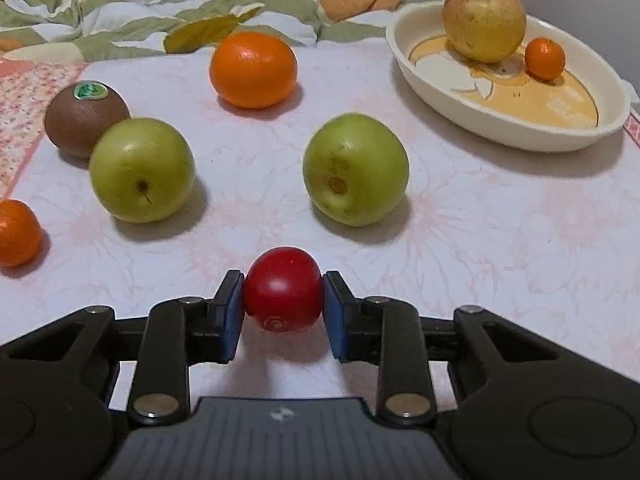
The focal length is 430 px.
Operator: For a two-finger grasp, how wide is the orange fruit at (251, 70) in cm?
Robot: Around 5.7 cm
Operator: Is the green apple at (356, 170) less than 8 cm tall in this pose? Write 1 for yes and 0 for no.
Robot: 1
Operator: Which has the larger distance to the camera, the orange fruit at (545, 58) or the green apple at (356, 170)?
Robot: The orange fruit
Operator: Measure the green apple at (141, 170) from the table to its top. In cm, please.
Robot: Around 4.7 cm
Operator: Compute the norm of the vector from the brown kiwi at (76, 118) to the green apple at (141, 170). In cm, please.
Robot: Around 8.1 cm
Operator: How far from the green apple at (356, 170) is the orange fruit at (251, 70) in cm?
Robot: Around 11.4 cm
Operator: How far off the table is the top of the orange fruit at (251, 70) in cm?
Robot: Around 4.1 cm
